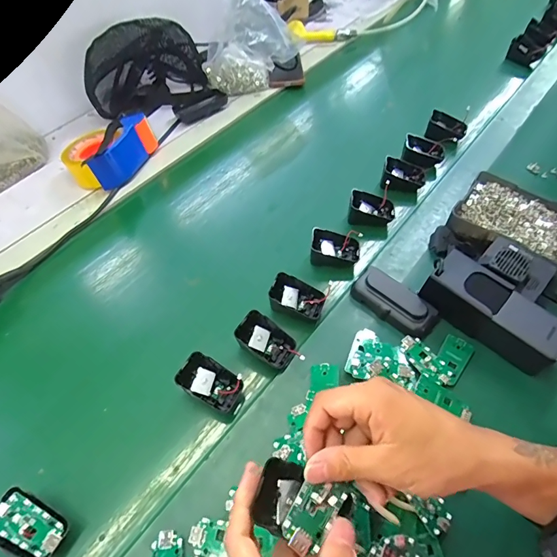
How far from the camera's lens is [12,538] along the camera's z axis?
35.9cm

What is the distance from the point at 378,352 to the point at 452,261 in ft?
0.46

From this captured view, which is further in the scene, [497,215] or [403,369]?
[497,215]

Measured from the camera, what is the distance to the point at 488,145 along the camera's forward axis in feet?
2.48

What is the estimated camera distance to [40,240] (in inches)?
23.53

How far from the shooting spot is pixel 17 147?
0.69m

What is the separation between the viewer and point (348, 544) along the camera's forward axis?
24.7 cm

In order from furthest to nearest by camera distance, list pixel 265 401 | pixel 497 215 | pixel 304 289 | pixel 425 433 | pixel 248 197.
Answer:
pixel 248 197 → pixel 497 215 → pixel 304 289 → pixel 265 401 → pixel 425 433

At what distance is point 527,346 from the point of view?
43.0 cm

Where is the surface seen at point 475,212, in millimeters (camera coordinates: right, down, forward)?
(281, -95, 564)

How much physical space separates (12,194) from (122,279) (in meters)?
0.31

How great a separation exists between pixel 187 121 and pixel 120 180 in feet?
0.62

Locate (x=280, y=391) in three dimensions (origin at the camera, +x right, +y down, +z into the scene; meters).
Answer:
(0.003, 0.128, 0.447)

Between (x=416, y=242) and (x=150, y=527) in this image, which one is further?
(x=416, y=242)

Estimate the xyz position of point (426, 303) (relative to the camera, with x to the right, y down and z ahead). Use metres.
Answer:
(0.181, 0.031, 0.483)

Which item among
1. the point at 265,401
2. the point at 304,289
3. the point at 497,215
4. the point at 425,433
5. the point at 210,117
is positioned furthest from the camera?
the point at 210,117

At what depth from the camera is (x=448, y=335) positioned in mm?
475

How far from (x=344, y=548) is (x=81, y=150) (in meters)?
0.70

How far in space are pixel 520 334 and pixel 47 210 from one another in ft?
2.32

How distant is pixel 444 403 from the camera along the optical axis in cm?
42.8

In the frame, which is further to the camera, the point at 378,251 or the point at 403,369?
the point at 378,251

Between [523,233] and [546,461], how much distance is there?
14.20 inches

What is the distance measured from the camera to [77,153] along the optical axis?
678 millimetres
